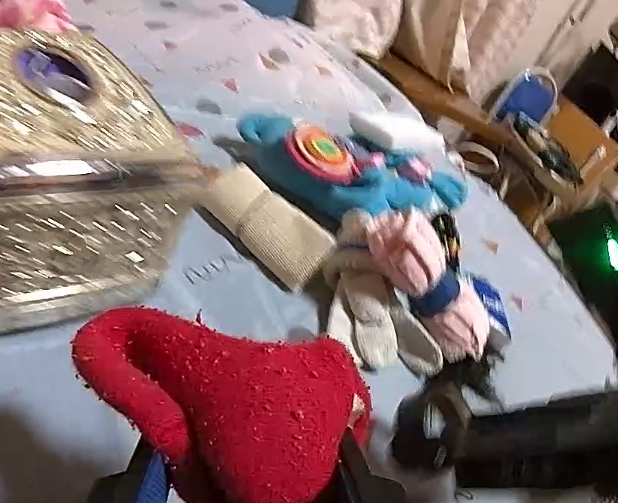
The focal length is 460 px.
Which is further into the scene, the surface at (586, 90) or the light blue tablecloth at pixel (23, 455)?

Comparing the surface at (586, 90) with the light blue tablecloth at pixel (23, 455), the object at greater depth is the surface at (586, 90).

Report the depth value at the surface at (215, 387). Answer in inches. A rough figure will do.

From where the picture was taken, the surface at (215, 387) is about 4 inches away.

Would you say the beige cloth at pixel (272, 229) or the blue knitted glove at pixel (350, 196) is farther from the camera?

Of the beige cloth at pixel (272, 229) and the blue knitted glove at pixel (350, 196), the more remote from the camera is the blue knitted glove.

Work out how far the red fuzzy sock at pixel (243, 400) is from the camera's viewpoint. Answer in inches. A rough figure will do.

The estimated depth of the red fuzzy sock at pixel (243, 400) from the camera is 4 inches.

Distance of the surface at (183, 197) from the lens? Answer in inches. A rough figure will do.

The surface at (183, 197) appears at a camera distance of 8 inches.

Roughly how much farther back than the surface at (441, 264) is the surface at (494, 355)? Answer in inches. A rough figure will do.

The front-to-back separation from the surface at (441, 264) back to the surface at (494, 355) is 3 inches.

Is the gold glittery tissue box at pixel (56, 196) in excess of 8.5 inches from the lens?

No.

